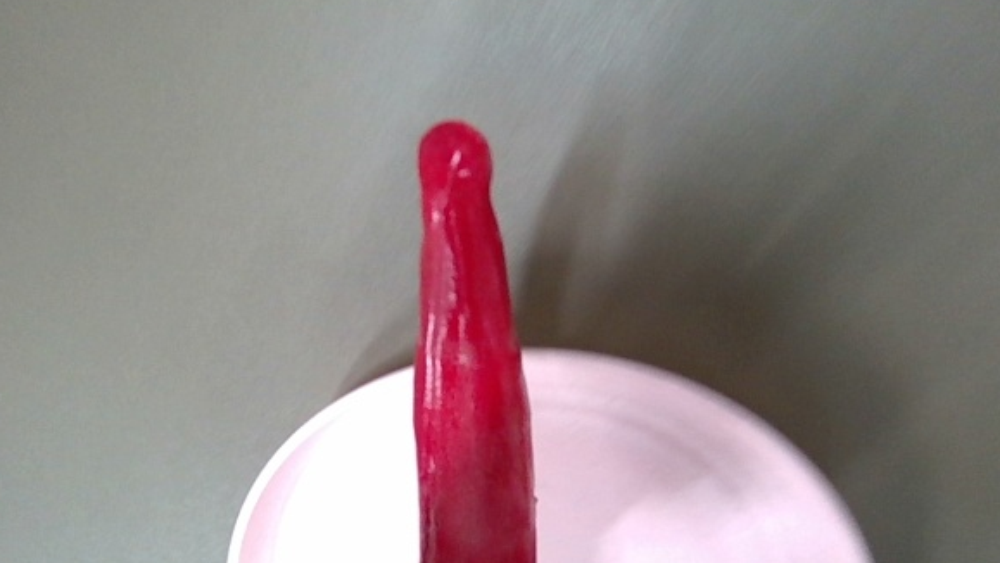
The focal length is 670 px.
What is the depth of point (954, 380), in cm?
18.4
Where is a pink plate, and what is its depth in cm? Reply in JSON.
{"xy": [707, 555], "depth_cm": 20.5}
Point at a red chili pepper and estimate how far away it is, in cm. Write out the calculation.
Position in the image: (472, 399)
Edges: (416, 450), (530, 451)
Apparent span = √((530 - 416)² + (451 - 450)²) = 114 px
True span ≈ 2.2 cm
Depth = focal length · true span / apparent span = 670 · 2.2 / 114 = 12.9 cm
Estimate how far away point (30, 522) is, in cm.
24.4
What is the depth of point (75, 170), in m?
0.19
